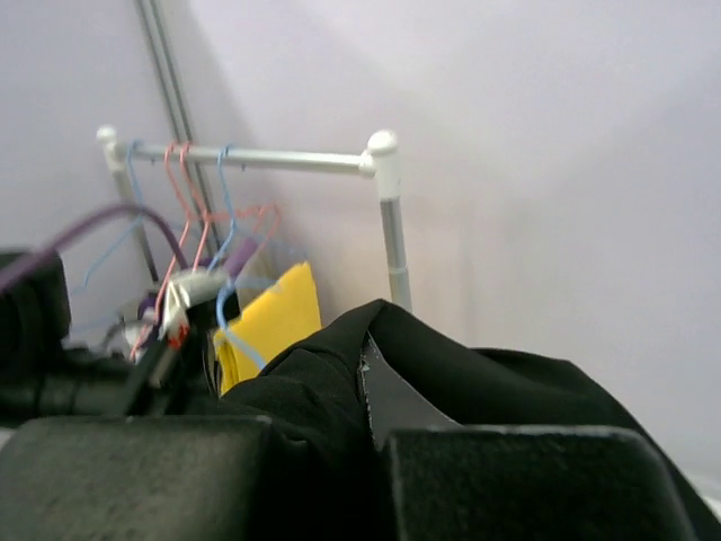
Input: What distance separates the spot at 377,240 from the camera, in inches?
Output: Approx. 29.2 inches
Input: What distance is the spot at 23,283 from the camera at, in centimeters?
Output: Approx. 25.3 centimeters
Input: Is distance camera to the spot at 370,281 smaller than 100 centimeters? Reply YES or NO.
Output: YES
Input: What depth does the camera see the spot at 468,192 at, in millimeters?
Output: Approx. 623 millimeters
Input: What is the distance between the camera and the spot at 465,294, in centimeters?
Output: Approx. 69.6 centimeters
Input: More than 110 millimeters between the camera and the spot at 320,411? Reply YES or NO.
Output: NO
